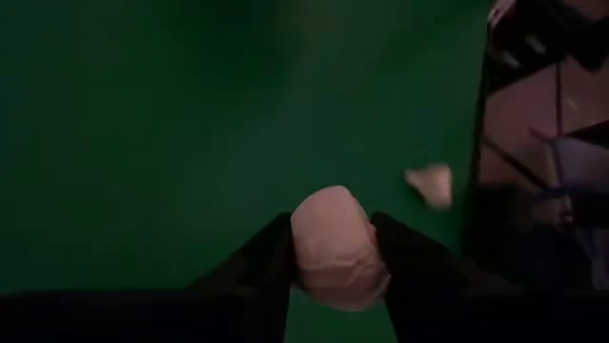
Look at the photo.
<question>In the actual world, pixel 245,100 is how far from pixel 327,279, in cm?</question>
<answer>18.5 cm</answer>
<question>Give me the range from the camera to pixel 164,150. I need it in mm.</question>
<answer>204 mm</answer>
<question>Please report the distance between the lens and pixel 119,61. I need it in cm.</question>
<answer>20.6 cm</answer>
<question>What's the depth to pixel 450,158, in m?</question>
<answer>0.332 m</answer>
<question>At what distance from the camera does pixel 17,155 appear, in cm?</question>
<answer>16.9 cm</answer>
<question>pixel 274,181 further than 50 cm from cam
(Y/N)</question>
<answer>N</answer>
